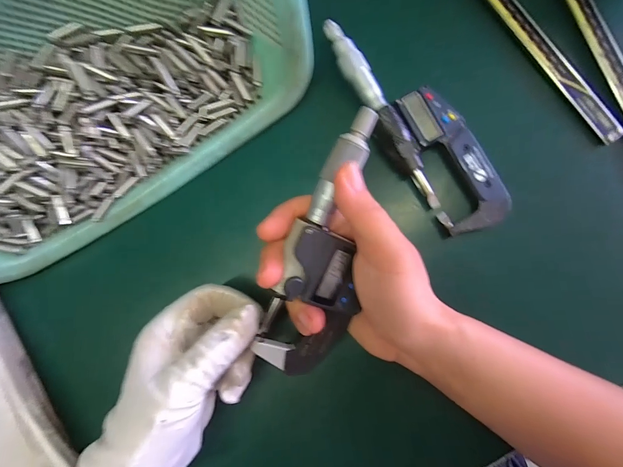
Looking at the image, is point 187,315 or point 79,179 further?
point 79,179

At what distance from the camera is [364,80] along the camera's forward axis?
23.8 cm

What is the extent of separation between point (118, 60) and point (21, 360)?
230 millimetres

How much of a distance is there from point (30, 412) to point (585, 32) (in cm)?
47.6

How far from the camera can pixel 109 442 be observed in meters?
0.178

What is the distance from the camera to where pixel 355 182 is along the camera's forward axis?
0.170 meters

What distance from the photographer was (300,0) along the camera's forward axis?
195mm

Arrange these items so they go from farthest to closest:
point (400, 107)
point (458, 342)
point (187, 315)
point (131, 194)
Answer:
1. point (131, 194)
2. point (400, 107)
3. point (187, 315)
4. point (458, 342)

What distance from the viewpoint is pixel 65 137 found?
235mm

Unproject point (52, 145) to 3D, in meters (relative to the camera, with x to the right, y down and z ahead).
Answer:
(-0.181, -0.062, 0.240)

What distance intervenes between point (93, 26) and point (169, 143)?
0.082 metres

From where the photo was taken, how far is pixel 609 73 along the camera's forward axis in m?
0.231

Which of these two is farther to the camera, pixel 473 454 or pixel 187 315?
pixel 473 454

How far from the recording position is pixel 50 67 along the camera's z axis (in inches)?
9.00

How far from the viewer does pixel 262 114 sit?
0.250 meters

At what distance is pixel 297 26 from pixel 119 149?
0.153m

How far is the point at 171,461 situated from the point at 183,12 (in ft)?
0.910

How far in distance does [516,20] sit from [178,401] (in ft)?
1.100

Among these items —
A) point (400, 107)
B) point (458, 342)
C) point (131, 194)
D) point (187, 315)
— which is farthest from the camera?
point (131, 194)

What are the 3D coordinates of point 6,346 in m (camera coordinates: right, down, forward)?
(-0.222, 0.083, 0.247)

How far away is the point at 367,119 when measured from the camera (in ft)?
0.586

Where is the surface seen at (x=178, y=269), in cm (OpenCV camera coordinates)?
(-14.8, 4.0, 37.3)

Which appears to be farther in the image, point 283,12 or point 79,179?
point 79,179
